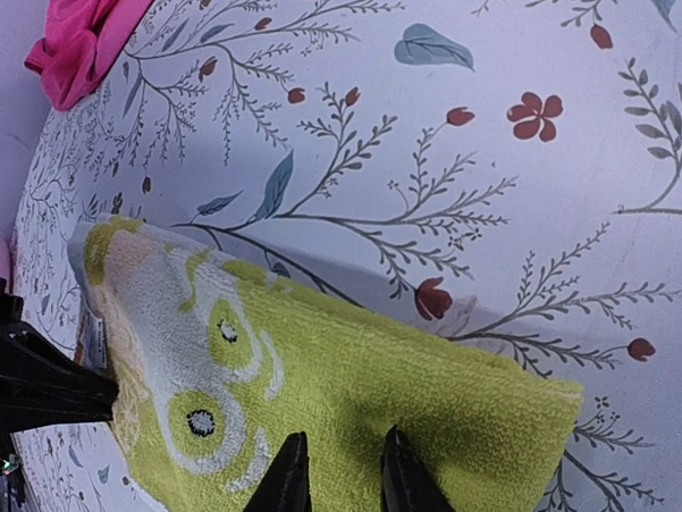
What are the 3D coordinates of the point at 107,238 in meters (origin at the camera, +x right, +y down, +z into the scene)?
(-0.113, -0.008, 0.163)

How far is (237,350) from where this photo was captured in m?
0.123

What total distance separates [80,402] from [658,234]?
24.5 cm

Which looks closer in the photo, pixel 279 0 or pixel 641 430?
pixel 641 430

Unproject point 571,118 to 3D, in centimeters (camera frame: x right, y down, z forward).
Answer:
(6.4, -3.8, 9.0)

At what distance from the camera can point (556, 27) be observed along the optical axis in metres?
0.094

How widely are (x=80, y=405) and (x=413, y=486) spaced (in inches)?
6.99

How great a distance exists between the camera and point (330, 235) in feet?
0.415

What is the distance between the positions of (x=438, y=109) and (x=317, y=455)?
111mm

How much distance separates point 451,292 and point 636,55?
9.2cm

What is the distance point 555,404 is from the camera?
0.067m

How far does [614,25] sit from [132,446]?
0.861 ft

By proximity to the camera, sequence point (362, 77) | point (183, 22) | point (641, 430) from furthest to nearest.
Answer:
1. point (183, 22)
2. point (362, 77)
3. point (641, 430)

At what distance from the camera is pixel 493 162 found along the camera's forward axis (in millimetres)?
101

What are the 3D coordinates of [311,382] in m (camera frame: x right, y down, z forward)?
(-0.008, 0.036, 0.106)

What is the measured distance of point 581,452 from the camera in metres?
0.076

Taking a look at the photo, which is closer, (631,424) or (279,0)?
(631,424)

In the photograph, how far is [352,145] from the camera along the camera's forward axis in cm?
12.8

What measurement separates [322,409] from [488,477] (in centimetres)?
4.9

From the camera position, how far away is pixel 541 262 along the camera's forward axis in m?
0.091

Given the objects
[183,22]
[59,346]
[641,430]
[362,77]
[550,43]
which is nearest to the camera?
[641,430]

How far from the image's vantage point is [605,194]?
3.28 inches

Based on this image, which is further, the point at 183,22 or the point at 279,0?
the point at 183,22
